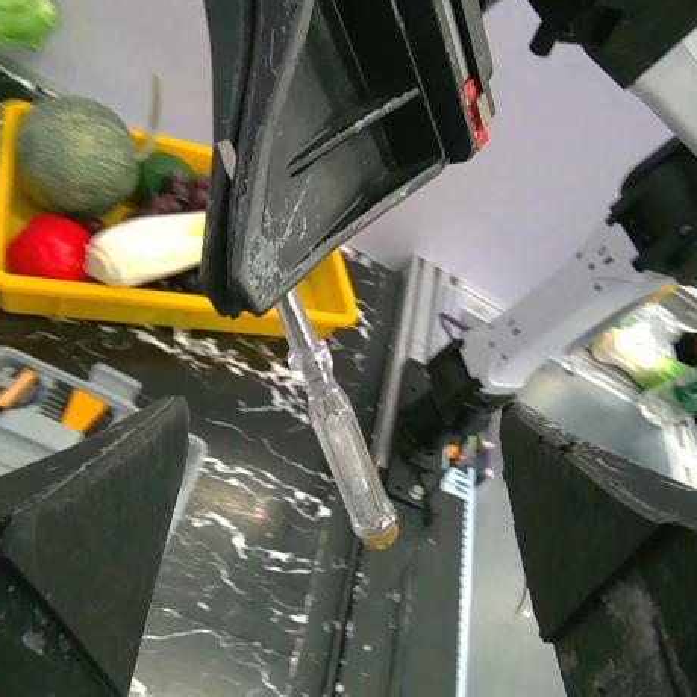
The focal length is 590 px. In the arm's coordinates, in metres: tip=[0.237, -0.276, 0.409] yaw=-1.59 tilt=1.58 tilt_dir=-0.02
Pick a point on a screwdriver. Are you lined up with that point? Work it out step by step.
Screwdriver: at (343, 444)
Going straight down, the gripper lands at: (87, 689)
Error right in the image ≈ 0.015 m
Error up in the image ≈ 0.009 m
Image right, in the arm's axes = (cos(yaw), sin(yaw)) = (cos(-1.59), sin(-1.59)) = (-0.019, -1.000)
Image up, in the arm's axes = (-sin(yaw), cos(yaw)) = (1.000, -0.019)
Move = error right × image right + error up × image up = 0.015 × (-0.019, -1.000) + 0.009 × (1.000, -0.019) = (0.009, -0.015) m
Goal = tip + move = (0.237, -0.276) + (0.009, -0.015) = (0.246, -0.291) m
Distance to move = √(0.009² + (-0.015)²) = 0.017 m
Lined up (within 0.02 m)? 0.017 < 0.02, so yes
